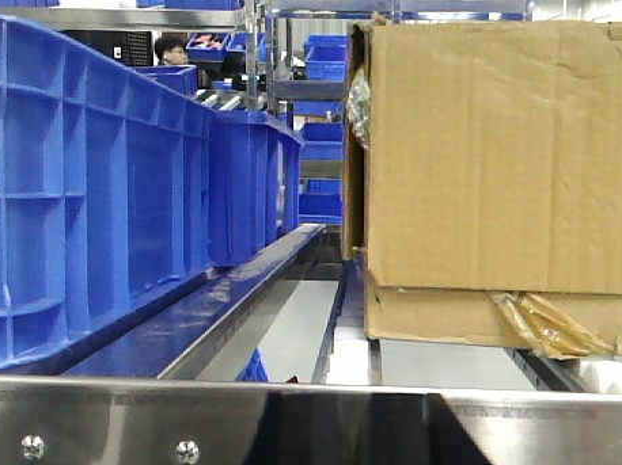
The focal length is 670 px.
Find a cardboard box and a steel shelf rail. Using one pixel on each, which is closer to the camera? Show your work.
Cardboard box: pixel (572, 175), depth: about 38.5 cm
Steel shelf rail: pixel (82, 458), depth: about 25.5 cm
Depths: 25.5 < 38.5
Closer: steel shelf rail
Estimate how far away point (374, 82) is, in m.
0.40
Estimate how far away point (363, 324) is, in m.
0.46
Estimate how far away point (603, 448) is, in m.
0.26
